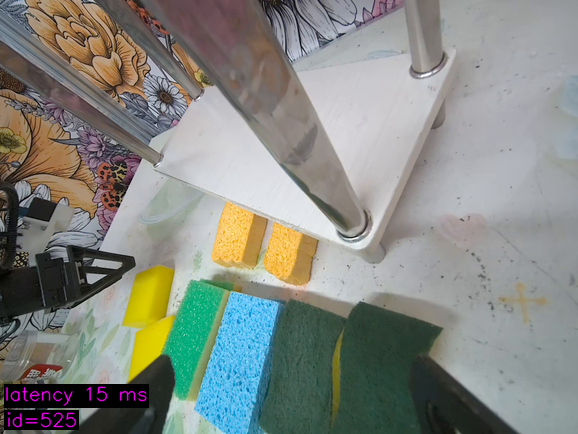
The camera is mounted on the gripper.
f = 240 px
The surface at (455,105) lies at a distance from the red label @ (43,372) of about 31.4in.
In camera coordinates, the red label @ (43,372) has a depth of 18.2in.
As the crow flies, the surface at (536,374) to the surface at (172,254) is 19.4in.
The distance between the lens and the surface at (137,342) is 14.1in.
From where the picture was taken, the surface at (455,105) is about 10.8in away.
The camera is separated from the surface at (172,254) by 18.1in.
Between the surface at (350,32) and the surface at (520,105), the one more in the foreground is the surface at (520,105).
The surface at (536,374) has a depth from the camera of 6.1in.
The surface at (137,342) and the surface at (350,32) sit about 24.5in from each other.
